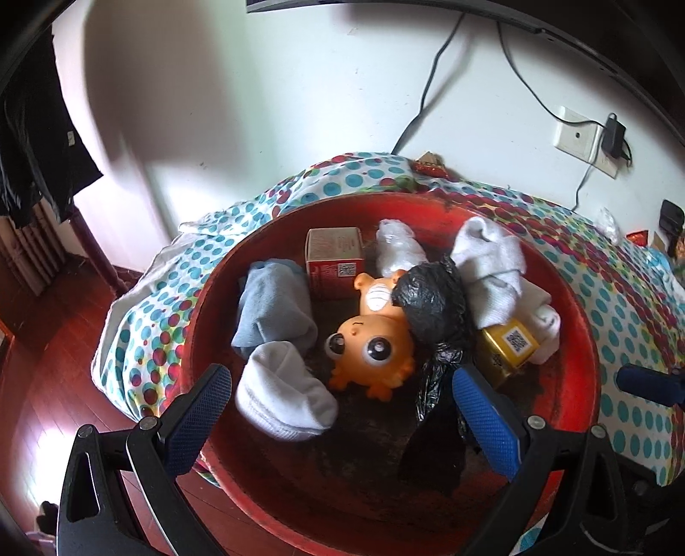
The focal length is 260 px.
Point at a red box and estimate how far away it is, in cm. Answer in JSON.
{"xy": [336, 261], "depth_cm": 19.3}
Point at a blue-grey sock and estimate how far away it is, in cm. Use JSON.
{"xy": [274, 308], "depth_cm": 16.3}
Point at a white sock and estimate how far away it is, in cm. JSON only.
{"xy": [282, 393], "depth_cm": 12.0}
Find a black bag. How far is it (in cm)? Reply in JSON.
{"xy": [436, 316], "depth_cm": 13.3}
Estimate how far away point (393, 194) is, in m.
0.28
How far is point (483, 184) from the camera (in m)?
0.40
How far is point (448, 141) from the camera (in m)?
0.38
